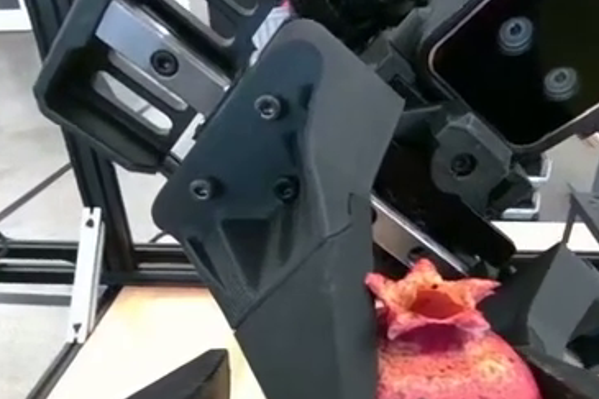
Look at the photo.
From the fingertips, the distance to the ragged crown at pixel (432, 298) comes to 1.1 inches.
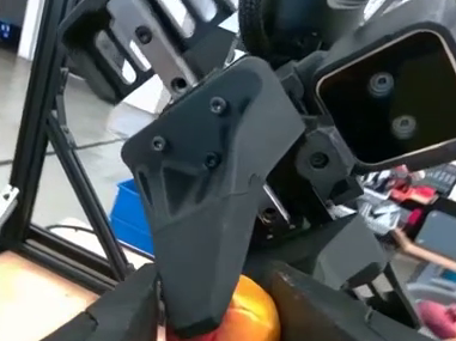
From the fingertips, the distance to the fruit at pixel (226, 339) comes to 0.9 inches.
